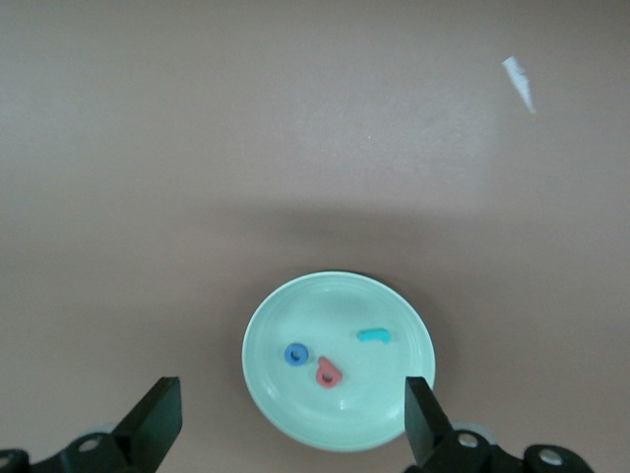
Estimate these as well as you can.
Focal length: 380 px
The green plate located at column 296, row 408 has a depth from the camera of 16.7 inches.
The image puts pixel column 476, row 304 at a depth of 15.2 inches.
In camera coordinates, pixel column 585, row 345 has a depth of 15.0 inches.
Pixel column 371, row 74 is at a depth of 14.1 inches.
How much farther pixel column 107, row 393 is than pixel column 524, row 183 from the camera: 4.4 inches.
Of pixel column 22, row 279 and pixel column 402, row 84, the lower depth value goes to pixel column 402, row 84.
